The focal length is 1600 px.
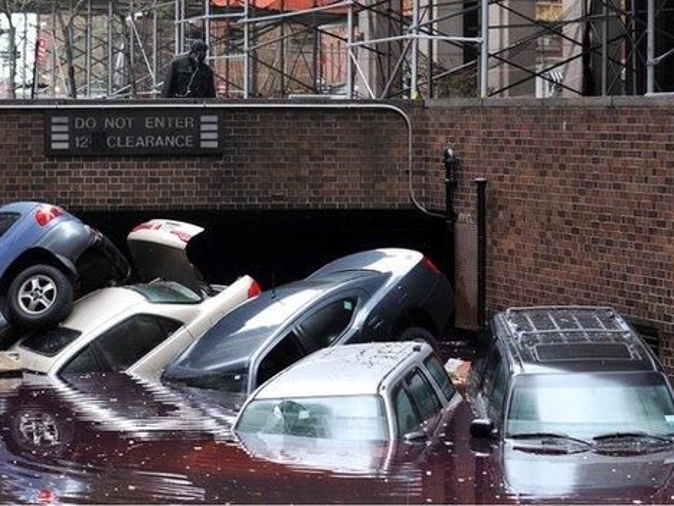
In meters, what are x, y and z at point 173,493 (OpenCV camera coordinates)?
(-0.94, 1.38, 9.15)

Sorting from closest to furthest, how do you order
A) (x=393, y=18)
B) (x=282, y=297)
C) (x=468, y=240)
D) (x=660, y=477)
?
(x=660, y=477) < (x=282, y=297) < (x=468, y=240) < (x=393, y=18)

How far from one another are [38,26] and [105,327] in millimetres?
22126

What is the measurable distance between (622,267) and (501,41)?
12.3 m

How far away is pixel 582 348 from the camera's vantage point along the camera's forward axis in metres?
11.0

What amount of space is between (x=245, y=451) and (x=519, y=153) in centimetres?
677

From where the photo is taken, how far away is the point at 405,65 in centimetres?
2449

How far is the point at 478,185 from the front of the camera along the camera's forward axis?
16.6 m

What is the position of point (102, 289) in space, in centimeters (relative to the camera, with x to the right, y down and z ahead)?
(-227, 35, 1546)

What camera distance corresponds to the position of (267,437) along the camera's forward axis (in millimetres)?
10493

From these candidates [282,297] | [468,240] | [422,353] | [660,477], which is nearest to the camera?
[660,477]

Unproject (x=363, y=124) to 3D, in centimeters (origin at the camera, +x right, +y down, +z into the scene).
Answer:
(30, -143, 1778)

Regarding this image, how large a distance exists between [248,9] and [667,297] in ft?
41.9

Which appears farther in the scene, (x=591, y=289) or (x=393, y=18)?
(x=393, y=18)

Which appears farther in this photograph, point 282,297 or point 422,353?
point 282,297

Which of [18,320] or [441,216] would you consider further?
[441,216]

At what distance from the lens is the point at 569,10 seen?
73.3 feet

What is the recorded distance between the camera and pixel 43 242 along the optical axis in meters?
14.6

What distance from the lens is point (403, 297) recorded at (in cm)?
1369

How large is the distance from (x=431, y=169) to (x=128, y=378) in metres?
5.26

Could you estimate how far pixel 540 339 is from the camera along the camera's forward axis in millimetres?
11343

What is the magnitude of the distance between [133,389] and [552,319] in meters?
3.59

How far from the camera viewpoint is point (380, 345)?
1192 cm
